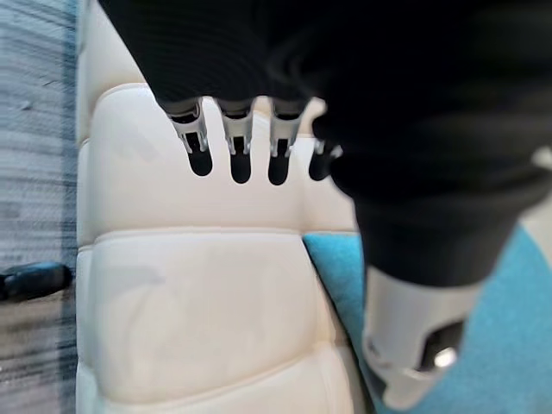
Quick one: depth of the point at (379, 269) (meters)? 0.070 meters
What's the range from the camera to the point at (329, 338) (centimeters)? 43.1 centimeters
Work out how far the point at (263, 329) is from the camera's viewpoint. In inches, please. 13.8 inches
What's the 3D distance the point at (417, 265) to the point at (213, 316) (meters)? 0.291 meters
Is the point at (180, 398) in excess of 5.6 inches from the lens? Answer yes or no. yes
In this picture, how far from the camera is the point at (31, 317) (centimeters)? 49.8 centimeters
